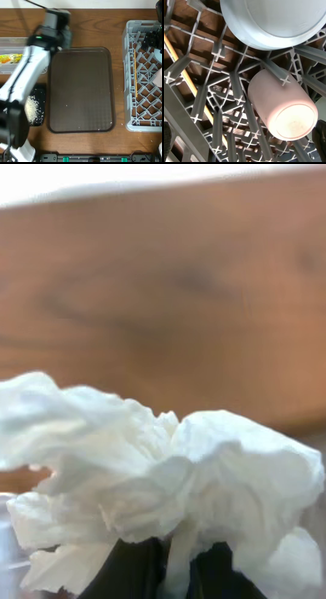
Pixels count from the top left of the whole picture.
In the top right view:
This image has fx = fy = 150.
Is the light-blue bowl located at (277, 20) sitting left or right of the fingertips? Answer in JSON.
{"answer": "right"}

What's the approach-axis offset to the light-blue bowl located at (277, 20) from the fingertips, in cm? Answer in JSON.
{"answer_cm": 6.8}

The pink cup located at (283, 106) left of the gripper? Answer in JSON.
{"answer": false}

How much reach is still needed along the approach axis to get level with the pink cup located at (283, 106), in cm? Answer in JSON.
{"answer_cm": 5.4}

